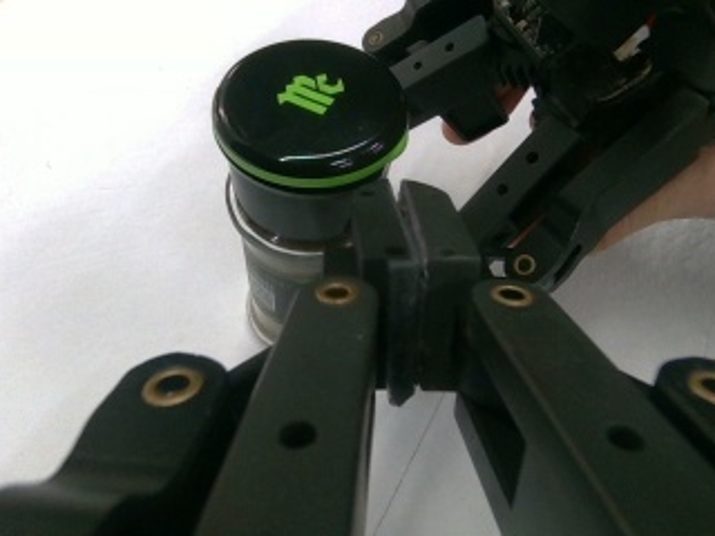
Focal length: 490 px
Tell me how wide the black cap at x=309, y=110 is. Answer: approx. 0.039 m
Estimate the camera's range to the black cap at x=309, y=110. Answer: approx. 0.098 m
